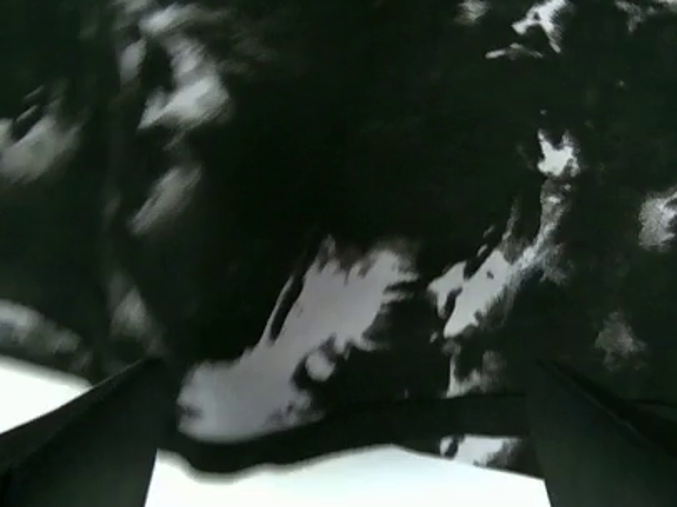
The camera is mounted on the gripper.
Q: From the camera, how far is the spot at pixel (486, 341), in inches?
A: The camera sees the spot at pixel (486, 341) at a depth of 8.9in.
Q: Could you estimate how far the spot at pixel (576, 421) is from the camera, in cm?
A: The spot at pixel (576, 421) is at a depth of 11.4cm.
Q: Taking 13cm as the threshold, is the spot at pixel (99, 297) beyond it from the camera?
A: Yes.
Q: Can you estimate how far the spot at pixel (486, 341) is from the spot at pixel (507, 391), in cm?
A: The actual distance between the spot at pixel (507, 391) and the spot at pixel (486, 341) is close to 2.1cm.
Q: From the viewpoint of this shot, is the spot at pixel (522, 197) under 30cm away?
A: Yes.
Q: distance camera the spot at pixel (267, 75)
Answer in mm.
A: Measured from the camera, the spot at pixel (267, 75) is 198mm away.
